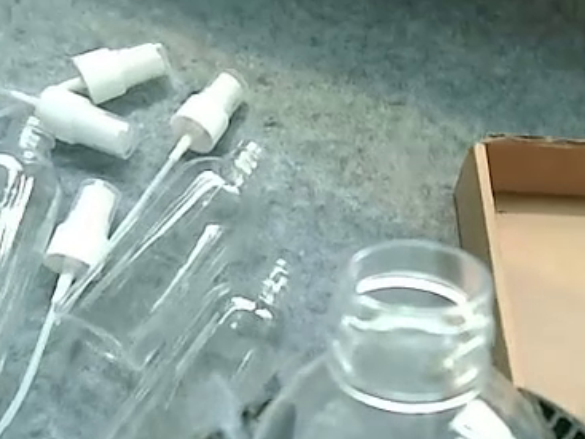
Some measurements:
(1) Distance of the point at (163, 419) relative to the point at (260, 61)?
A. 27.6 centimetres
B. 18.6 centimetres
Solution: B. 18.6 centimetres
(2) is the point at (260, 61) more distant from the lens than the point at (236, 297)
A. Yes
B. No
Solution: A. Yes
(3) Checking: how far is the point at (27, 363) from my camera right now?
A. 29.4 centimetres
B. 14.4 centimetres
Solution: A. 29.4 centimetres
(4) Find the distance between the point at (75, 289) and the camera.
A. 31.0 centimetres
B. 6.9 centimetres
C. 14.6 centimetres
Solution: A. 31.0 centimetres
